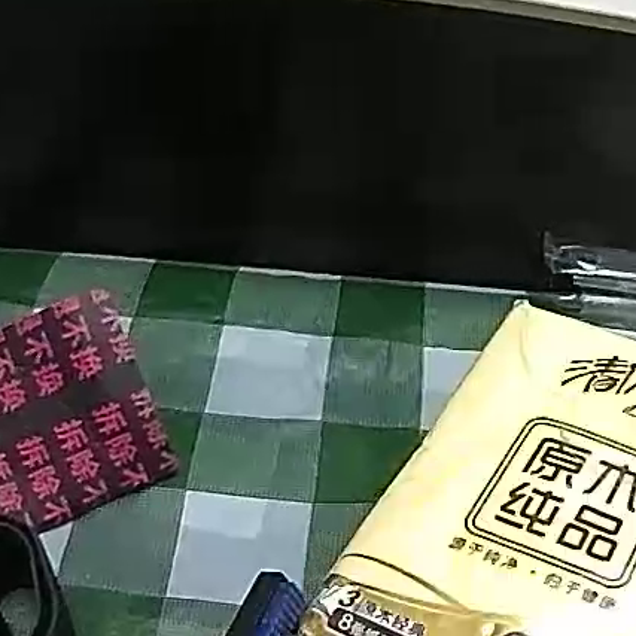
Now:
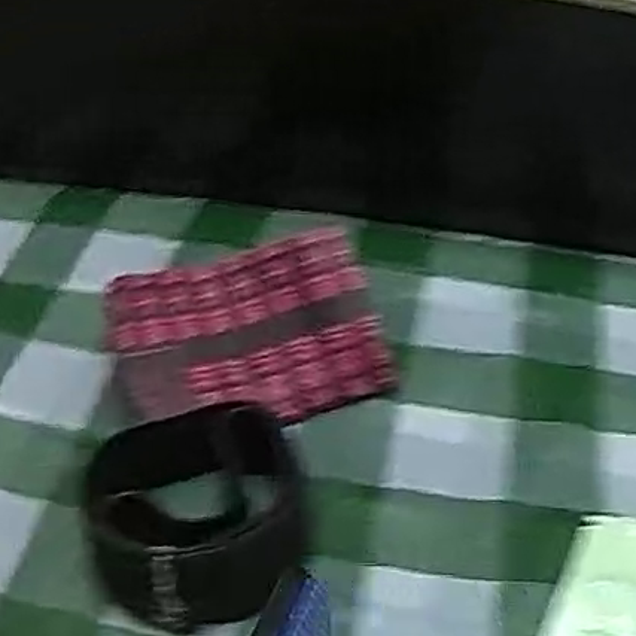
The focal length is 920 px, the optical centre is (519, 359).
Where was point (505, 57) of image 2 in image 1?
[300, 66]
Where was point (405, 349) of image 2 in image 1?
[196, 421]
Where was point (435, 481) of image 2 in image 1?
[225, 588]
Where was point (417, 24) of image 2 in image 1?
[196, 34]
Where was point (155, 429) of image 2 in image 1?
out of view
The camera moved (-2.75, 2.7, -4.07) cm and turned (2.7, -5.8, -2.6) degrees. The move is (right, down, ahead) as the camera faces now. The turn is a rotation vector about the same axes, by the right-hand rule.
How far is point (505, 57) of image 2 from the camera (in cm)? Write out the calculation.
In image 1: (300, 66)
Lens distortion: too large to triangulate
Depth ≈ 28.7 cm
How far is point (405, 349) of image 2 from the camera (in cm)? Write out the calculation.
In image 1: (196, 421)
Lens distortion: too large to triangulate
Depth ≈ 28.1 cm
